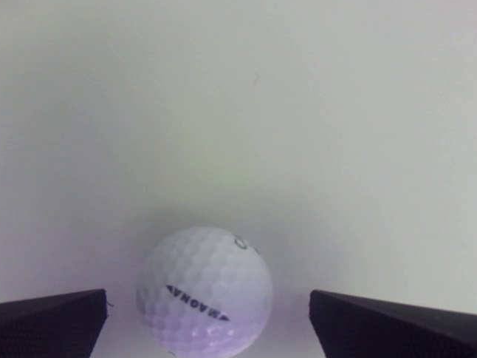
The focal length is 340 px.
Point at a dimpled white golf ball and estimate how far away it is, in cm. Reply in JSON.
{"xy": [204, 295], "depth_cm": 9.5}
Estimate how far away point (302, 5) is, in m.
0.167
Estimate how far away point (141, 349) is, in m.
0.123
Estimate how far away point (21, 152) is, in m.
0.150
